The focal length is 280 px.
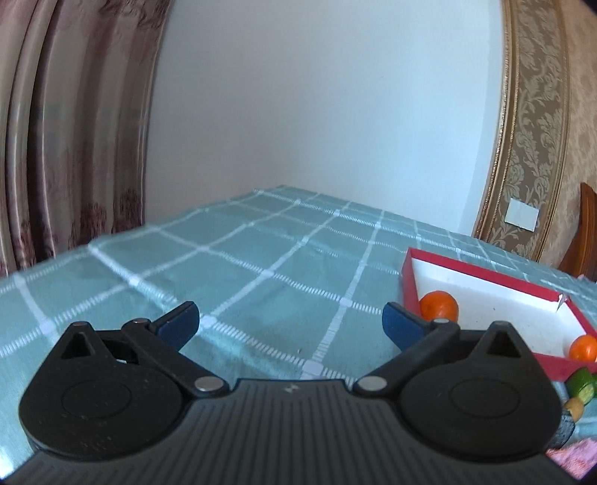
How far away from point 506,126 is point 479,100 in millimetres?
141

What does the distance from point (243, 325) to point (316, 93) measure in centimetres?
80.3

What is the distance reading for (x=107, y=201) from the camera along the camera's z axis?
79.4 centimetres

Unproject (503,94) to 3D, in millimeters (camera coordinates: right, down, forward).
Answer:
(703, -469, 629)

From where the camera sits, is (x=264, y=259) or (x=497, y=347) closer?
(x=497, y=347)

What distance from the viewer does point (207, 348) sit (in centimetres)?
18.1

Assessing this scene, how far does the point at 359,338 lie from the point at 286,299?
0.079 metres

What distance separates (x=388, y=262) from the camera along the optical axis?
15.20 inches

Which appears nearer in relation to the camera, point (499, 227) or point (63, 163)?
point (63, 163)

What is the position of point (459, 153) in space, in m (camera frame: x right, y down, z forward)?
(0.578, -0.286, 0.803)

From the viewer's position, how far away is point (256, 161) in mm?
895

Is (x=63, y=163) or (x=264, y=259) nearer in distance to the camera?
(x=264, y=259)

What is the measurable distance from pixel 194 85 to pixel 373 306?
91.6cm

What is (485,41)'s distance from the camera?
64.6 cm

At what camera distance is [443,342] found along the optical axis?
0.251 feet

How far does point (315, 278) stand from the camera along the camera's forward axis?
1.010 feet

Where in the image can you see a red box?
(485,284)

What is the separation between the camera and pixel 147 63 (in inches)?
30.06
